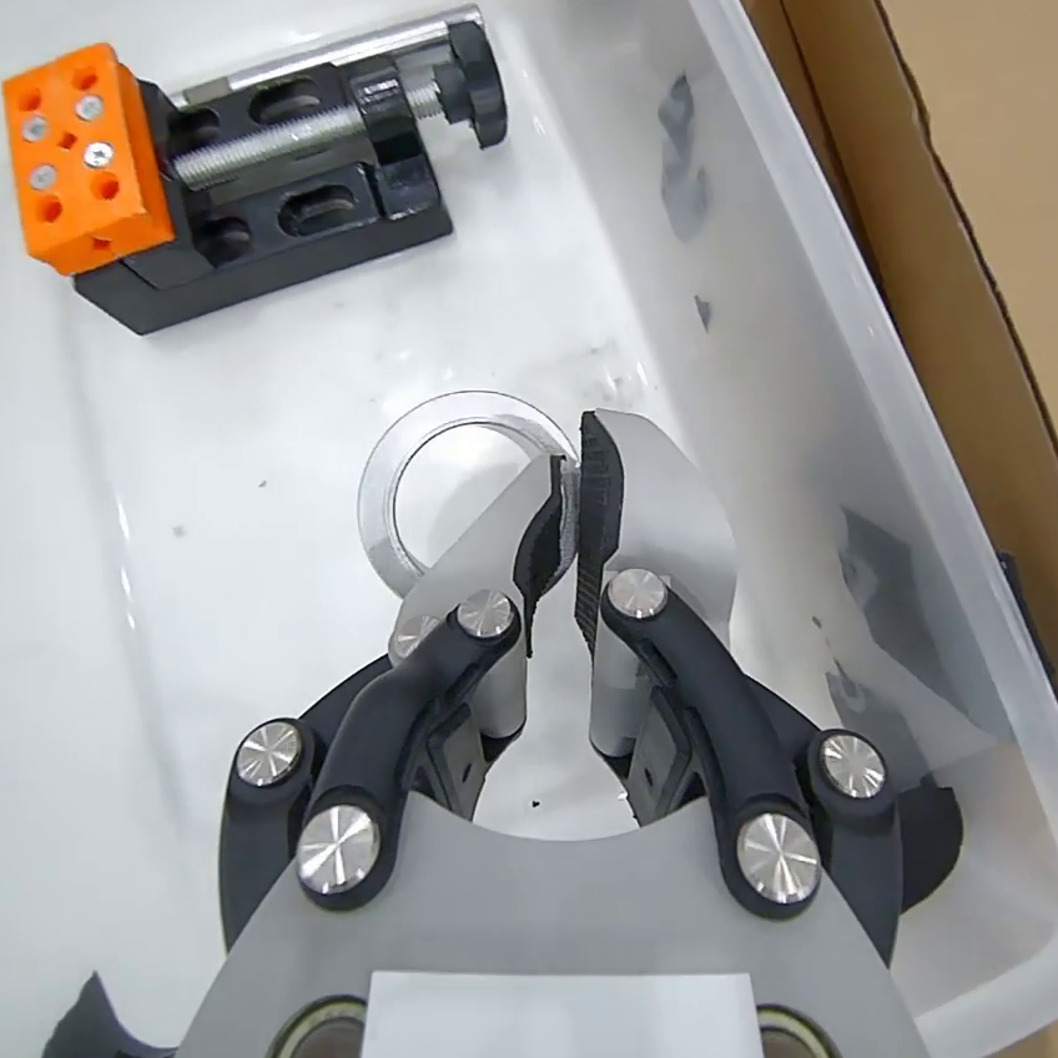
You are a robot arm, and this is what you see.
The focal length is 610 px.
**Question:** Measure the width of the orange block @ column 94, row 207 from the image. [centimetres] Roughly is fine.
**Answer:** Around 3 centimetres across.

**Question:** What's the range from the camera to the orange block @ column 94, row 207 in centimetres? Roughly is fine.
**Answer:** About 15 centimetres from the camera.

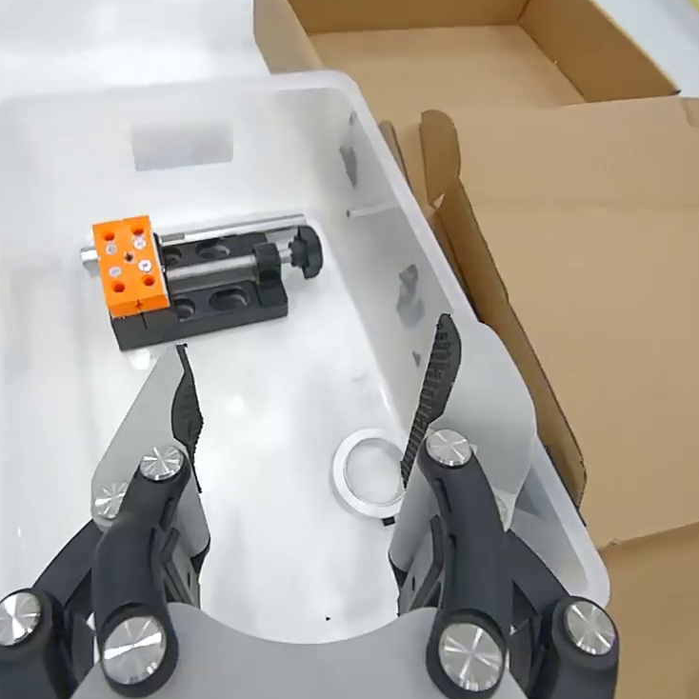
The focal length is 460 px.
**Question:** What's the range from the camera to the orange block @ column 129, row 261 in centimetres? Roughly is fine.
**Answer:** About 25 centimetres from the camera.

